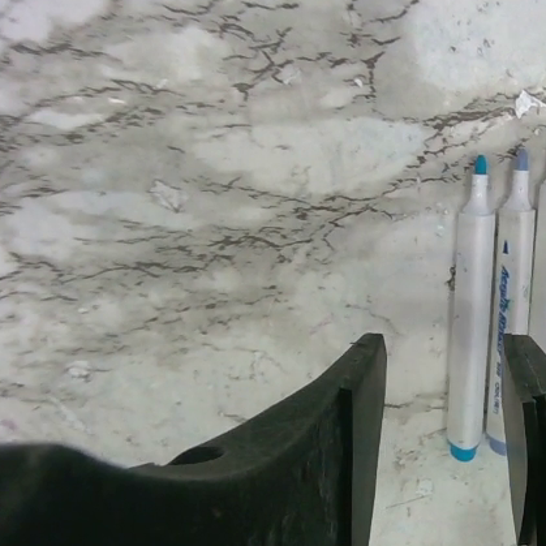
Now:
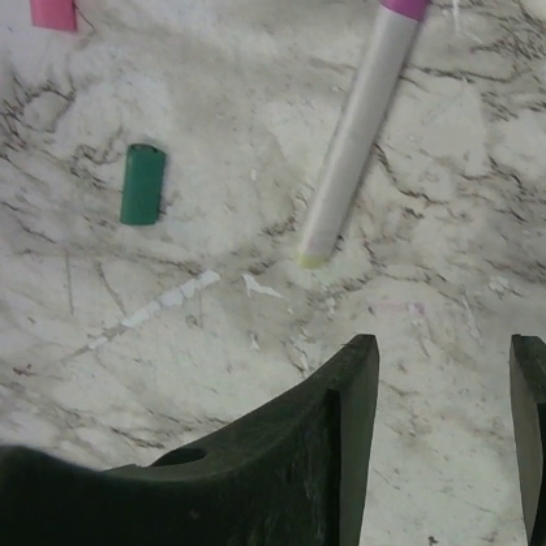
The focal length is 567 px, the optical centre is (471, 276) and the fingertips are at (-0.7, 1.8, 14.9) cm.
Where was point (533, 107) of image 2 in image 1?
[32, 194]
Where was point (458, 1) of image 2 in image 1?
out of view
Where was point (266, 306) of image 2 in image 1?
out of view
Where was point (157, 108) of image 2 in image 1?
out of view
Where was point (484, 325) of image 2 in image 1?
[84, 413]
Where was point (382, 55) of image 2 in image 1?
out of view
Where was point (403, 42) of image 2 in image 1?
out of view
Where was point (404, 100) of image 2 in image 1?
out of view
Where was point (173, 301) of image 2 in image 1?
out of view
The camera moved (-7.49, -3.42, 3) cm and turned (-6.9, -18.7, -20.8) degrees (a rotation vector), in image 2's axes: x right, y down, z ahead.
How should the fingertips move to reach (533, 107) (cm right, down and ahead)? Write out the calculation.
In image 1: (32, 194)
Lens distortion: small
Corrected for the turn = (32, 194) rotated by (6.9, 18.7, 20.8) degrees = (321, 40)
Disparity in x = 321 - 533 = -212 px
Pixels from centre = 321 - 471 = -150 px
Depth = (focal length * move right - pixels from centre * move ahead) / disparity = (567 * (-7.49) - (-150) * 3) / (-212) = (-4246.83 - (-450)) / (-212) = -3796.83 / (-212) = 17.9 cm
Right of the camera = (x - centre x) * depth / focal length = (533 - 471) * 17.9 / 567 = 2.0 cm
Down from the camera = (y - centre y) * depth / focal length = (107 - 276) * 17.9 / 567 = -5.3 cm
From the fingertips = (right, down, depth) - fingertips = (2.0, -5.3, 17.9) - (-0.7, 1.8, 14.9) = (2.7, -7.1, 3.0) cm
Would the fingertips close on that exact spot? no
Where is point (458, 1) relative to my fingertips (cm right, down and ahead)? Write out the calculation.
In image 1: out of view, so can't triangulate
Estimated depth ~ 17.0 cm
Right of the camera = (x - centre x) * depth / focal length = (458 - 471) * 17.0 / 567 = -0.4 cm
Down from the camera = (y - centre y) * depth / focal length = (1 - 276) * 17.0 / 567 = -8.2 cm
From the fingertips = (right, down, depth) - fingertips = (-0.4, -8.2, 17.0) - (-0.7, 1.8, 14.9) = (0.3, -10.0, 2.1) cm
Would the fingertips close on that exact spot? no
